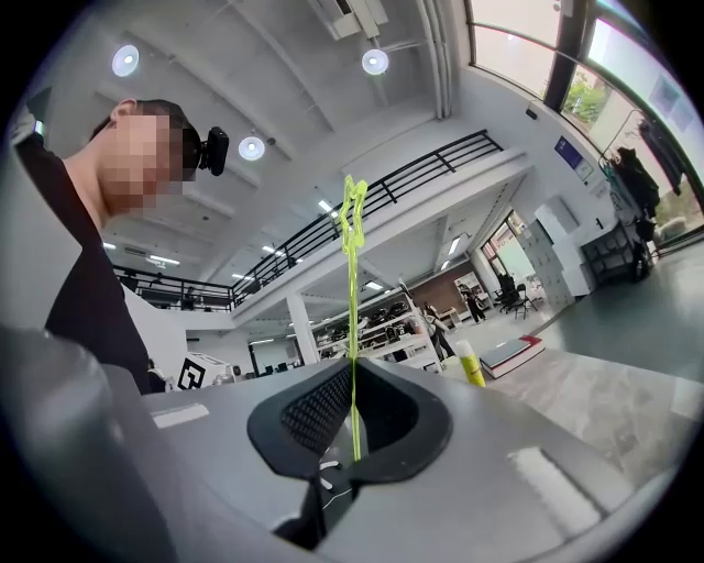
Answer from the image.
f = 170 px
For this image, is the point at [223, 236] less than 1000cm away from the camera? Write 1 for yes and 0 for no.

1

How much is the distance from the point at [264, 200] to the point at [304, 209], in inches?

57.5in.

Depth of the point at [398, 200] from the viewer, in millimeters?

2940mm.

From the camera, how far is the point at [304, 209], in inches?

223.8in.

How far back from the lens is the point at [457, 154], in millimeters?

2623mm.

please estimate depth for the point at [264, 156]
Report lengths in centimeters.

394.7cm.

